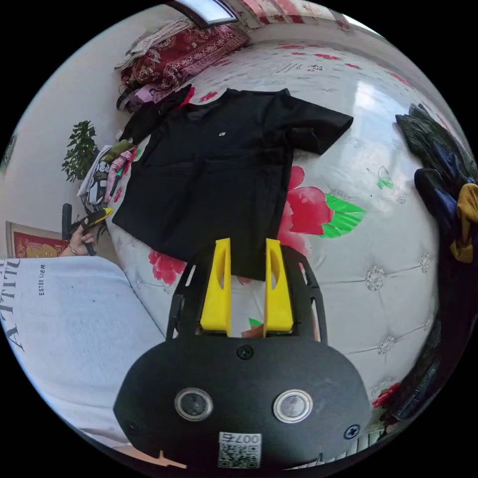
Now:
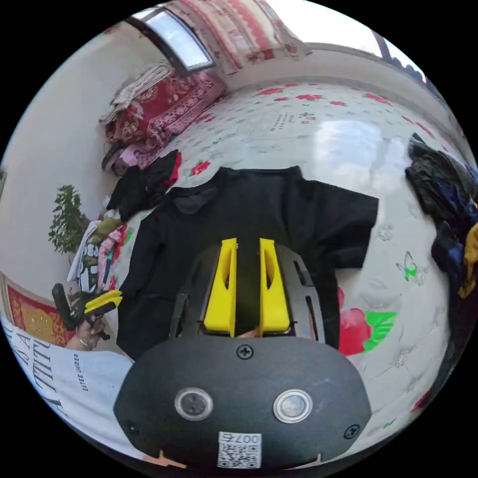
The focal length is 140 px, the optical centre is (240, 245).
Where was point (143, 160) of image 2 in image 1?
[157, 96]
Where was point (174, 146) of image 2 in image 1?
[189, 83]
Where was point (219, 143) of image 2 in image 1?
[229, 80]
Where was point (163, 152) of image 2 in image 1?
[177, 88]
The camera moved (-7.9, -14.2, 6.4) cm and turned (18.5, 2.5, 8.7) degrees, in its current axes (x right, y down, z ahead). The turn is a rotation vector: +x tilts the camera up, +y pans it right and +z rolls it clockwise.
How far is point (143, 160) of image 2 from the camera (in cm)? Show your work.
In image 1: (157, 96)
Lens distortion: too large to triangulate
Depth ≈ 80.4 cm
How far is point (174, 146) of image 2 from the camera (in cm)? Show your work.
In image 1: (189, 83)
Lens distortion: too large to triangulate
Depth ≈ 74.6 cm
